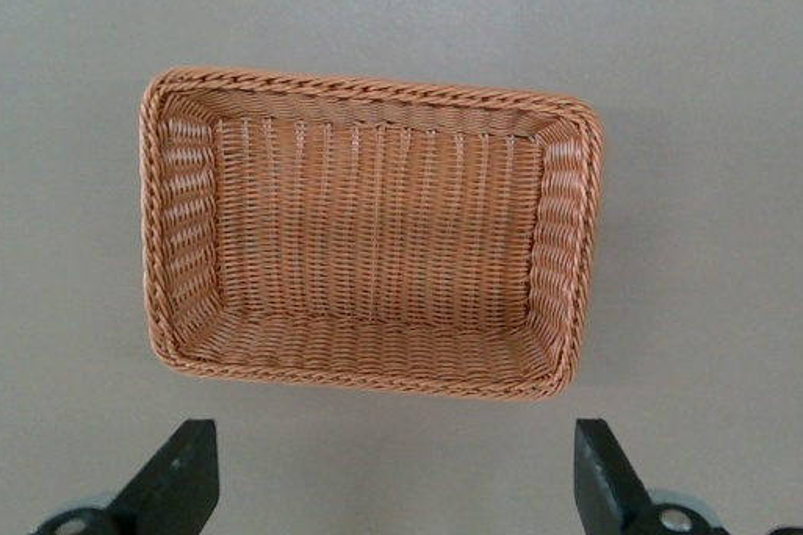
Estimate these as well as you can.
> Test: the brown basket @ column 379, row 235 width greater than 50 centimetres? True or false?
false
